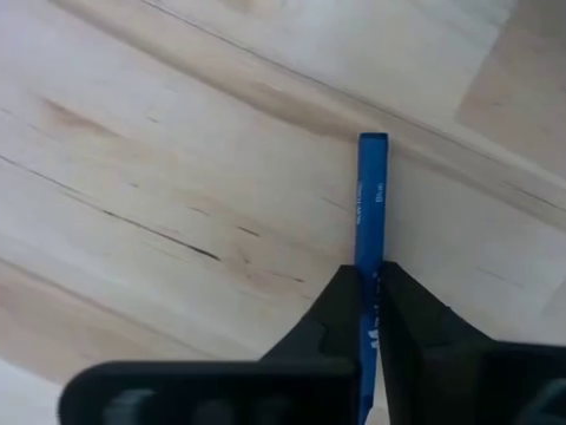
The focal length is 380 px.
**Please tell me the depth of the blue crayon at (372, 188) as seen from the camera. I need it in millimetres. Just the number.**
99

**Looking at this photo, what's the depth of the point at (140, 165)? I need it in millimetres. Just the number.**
115

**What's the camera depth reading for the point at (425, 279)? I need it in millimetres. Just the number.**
106

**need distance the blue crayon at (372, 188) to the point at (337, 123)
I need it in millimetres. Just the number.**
20

